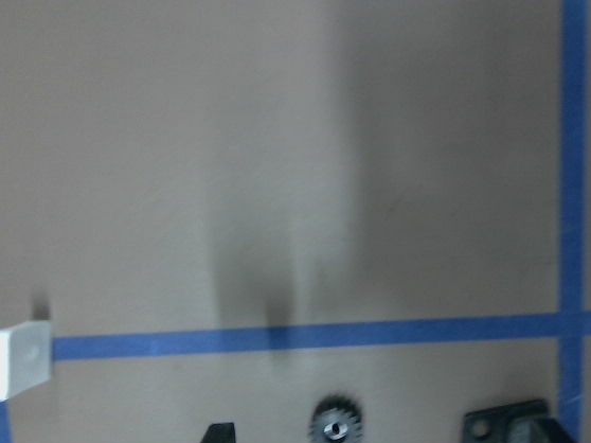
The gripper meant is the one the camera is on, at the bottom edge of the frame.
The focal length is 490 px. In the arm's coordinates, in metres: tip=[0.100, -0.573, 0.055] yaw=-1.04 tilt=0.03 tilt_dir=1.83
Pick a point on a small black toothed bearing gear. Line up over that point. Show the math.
Small black toothed bearing gear: at (337, 415)
Going straight down, the gripper lands at: (374, 381)
Gap right in the image ~ -0.016 m
Gap up in the image ~ -0.015 m
Image right, in the arm's axes = (cos(yaw), sin(yaw)) = (cos(-1.04), sin(-1.04)) = (0.506, -0.862)
Image up, in the arm's axes = (-sin(yaw), cos(yaw)) = (0.862, 0.506)
Move = gap right * image right + gap up * image up = -0.016 * (0.506, -0.862) + (-0.015) * (0.862, 0.506) = (-0.021, 0.006) m
New position = tip + move = (0.100, -0.573) + (-0.021, 0.006) = (0.079, -0.567) m
Length of the move = sqrt((-0.021)**2 + 0.006**2) = 0.022 m
Lined up to begin with (within 0.02 m)? 0.022 >= 0.02, so no
